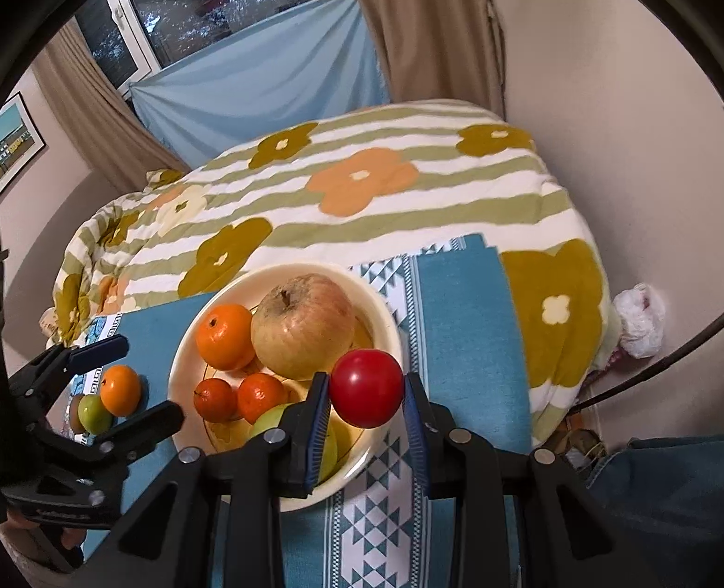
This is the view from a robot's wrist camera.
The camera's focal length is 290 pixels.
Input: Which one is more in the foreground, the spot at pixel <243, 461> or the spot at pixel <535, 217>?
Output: The spot at pixel <243, 461>.
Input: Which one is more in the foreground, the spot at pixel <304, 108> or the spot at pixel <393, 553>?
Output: The spot at pixel <393, 553>.
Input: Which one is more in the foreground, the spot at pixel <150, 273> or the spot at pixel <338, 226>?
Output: The spot at pixel <338, 226>.
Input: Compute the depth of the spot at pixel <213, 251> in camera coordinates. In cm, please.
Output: Approx. 67.9 centimeters.
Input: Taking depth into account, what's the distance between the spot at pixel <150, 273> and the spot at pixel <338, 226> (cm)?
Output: Approx. 66.2 centimeters.
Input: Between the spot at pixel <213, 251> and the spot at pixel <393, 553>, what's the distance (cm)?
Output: Approx. 74.6 centimeters.
